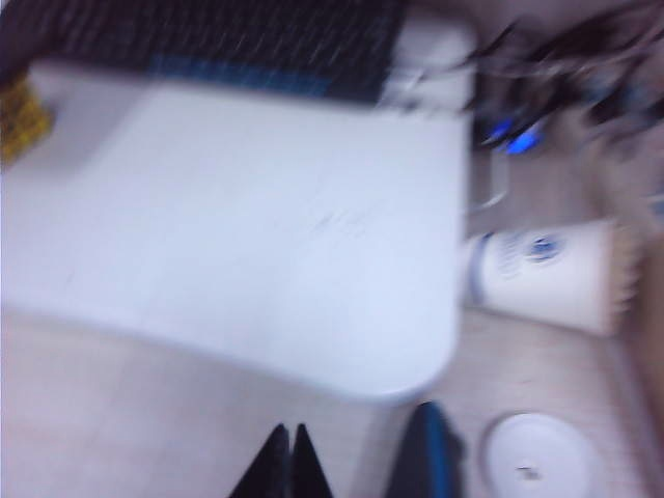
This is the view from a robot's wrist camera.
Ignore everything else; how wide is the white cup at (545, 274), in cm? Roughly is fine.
6cm.
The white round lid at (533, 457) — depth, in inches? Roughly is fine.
12in.
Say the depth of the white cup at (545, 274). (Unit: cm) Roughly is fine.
30cm.
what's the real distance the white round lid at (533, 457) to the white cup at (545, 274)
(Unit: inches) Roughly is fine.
4in.
